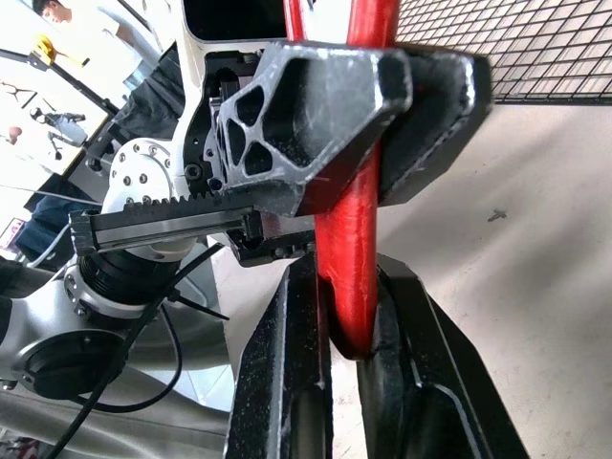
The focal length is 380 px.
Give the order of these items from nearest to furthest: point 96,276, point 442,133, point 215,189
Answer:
1. point 442,133
2. point 215,189
3. point 96,276

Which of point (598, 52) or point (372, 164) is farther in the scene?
point (598, 52)

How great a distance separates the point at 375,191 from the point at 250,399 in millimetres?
38

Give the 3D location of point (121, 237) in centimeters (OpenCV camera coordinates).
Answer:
(-5.3, 0.2, 11.2)

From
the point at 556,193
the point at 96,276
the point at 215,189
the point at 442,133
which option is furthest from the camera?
the point at 96,276

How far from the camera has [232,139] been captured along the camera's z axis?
0.290 ft

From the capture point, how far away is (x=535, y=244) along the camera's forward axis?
16.8 cm

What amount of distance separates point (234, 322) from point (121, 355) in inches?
3.13

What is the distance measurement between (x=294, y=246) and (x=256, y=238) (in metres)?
0.012

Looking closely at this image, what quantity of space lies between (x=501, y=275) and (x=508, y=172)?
0.197ft

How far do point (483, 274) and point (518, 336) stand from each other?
0.034 m

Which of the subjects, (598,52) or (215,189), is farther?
(598,52)

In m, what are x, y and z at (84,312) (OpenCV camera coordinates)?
(-0.142, 0.054, 0.245)

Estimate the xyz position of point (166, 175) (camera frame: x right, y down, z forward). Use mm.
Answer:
(-70, -28, 196)

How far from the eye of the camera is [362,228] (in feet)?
0.208

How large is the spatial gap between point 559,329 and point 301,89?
5.63 inches

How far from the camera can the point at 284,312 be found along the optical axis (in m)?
0.066

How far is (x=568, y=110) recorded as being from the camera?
0.628ft

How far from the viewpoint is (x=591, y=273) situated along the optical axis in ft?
0.481

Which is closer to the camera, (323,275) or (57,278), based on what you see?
(323,275)

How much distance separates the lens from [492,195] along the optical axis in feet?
0.644

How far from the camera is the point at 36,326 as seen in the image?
23.8 centimetres

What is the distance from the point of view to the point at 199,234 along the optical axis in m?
0.117
